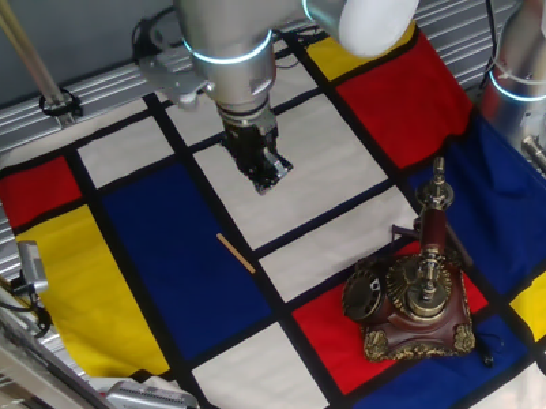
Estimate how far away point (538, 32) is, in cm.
95.3
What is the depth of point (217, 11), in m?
0.639
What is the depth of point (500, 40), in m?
1.040
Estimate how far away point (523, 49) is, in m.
0.994
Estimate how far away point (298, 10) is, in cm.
68.0
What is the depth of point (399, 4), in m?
0.643
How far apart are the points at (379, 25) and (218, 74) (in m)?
0.199
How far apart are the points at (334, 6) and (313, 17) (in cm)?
4.0
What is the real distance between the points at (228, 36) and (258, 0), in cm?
5.0
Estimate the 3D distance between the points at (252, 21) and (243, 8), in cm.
2.3
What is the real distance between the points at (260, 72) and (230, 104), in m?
0.056
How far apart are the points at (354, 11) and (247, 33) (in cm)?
12.7
